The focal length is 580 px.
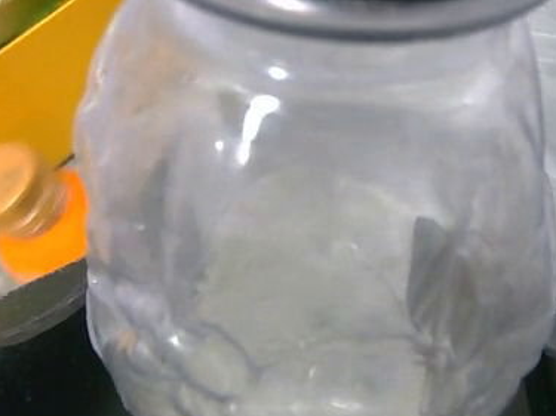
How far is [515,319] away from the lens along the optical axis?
0.235ft

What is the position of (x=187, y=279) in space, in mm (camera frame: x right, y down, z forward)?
(-11, 9, 76)

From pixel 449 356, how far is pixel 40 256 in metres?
0.27

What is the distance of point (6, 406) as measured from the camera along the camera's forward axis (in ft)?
0.22

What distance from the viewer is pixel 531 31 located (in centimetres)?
39.5

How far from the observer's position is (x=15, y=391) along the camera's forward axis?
6.9 cm

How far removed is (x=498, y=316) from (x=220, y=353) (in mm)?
34

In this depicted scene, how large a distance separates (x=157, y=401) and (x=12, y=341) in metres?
0.02

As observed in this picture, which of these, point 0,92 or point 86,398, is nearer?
point 86,398

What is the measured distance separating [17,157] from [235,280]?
0.777 ft

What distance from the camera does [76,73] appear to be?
362 millimetres

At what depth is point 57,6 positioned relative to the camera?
0.38m

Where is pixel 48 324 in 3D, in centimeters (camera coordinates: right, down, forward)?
(-2.9, 1.5, 7.7)

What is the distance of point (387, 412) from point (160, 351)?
28 millimetres

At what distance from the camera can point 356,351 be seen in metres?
0.07

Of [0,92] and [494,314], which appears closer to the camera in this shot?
[494,314]

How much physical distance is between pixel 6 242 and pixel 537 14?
0.37 m

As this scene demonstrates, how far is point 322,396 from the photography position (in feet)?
0.23

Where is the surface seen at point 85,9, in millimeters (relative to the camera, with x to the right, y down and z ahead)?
(-110, -114, 331)

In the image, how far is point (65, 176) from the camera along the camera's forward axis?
0.992ft
